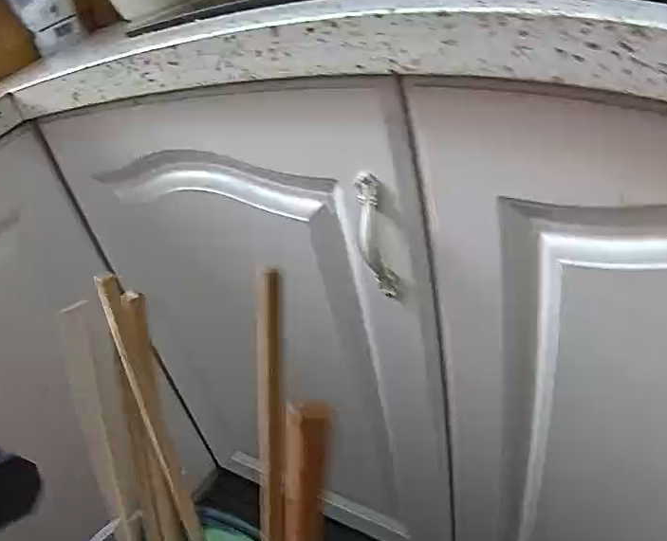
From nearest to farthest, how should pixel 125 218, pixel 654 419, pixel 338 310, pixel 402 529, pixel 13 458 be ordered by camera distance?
pixel 13 458 → pixel 654 419 → pixel 338 310 → pixel 125 218 → pixel 402 529

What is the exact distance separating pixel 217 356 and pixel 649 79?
594 mm

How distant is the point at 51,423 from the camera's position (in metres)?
0.679

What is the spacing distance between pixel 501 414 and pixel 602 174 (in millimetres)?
254

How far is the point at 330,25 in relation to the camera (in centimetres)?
33.6

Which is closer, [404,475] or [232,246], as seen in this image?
[232,246]

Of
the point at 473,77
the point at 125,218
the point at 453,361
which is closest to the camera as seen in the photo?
the point at 473,77

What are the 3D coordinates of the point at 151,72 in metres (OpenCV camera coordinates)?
(-0.137, -0.166, 0.436)

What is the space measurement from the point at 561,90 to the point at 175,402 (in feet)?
2.406

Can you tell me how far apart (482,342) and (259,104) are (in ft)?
0.826

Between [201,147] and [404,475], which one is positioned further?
[404,475]

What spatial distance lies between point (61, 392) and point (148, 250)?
0.753 feet

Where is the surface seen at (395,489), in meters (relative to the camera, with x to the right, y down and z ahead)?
(0.079, 0.265, 0.678)

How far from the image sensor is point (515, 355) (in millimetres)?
446

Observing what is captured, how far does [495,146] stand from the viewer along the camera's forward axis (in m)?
0.355

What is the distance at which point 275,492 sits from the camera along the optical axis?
6.17 inches

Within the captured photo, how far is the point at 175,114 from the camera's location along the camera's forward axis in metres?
0.483

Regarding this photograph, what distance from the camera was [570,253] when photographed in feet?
1.207

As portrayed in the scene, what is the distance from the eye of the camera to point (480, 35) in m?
0.292

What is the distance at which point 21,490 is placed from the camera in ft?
0.443

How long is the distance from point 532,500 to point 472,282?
0.847 ft

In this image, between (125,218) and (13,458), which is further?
(125,218)

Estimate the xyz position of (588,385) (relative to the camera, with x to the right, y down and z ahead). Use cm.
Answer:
(19.8, 7.7, 41.6)
